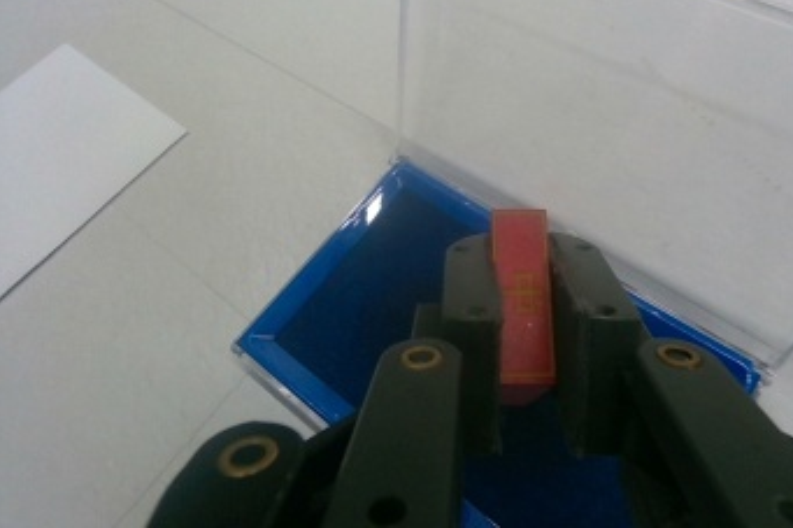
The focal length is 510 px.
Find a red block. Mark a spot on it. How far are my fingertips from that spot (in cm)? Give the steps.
Where the fingertips would meet: pixel (513, 277), depth ≈ 11.2 cm
Red block: pixel (519, 231), depth ≈ 10.3 cm
Ahead = object depth − fingertip depth = 10.3 − 11.2 = -0.9 cm
Right of the fingertips ≈ 0.1 cm
Down from the fingertips ≈ -1.0 cm
Straight-line distance = √(ahead² + right² + down²) = √((-0.9)² + 0.1² + (-1.0)²) = 1.3 cm
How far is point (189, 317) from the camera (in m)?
0.182
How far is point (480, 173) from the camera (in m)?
0.195
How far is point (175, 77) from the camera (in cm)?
23.7
